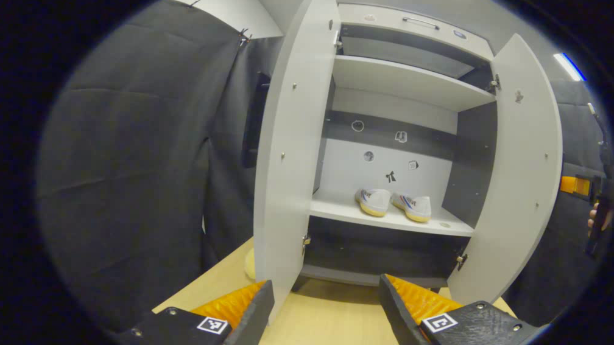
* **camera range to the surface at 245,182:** 106.9 cm
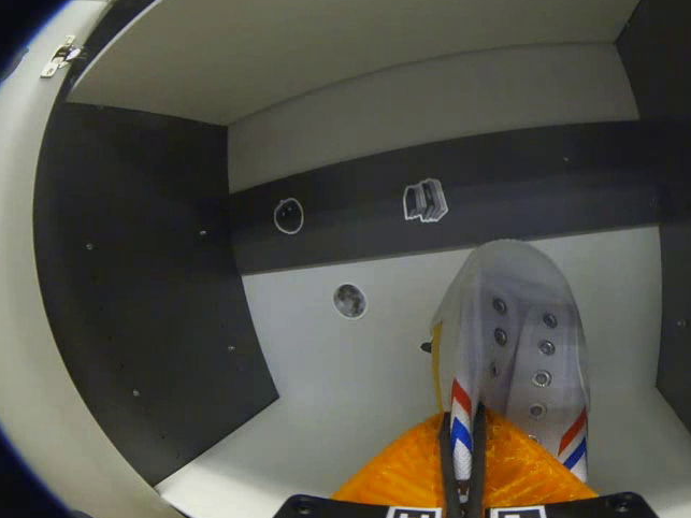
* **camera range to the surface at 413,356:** 32.7 cm
